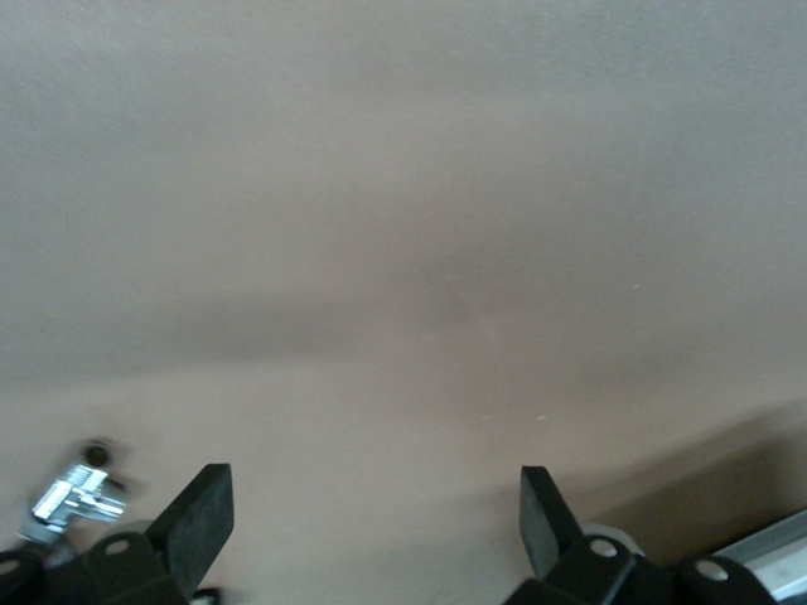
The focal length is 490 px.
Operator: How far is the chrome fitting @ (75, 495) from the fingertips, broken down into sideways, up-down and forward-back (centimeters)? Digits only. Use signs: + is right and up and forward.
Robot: [-16.3, -4.3, +8.4]
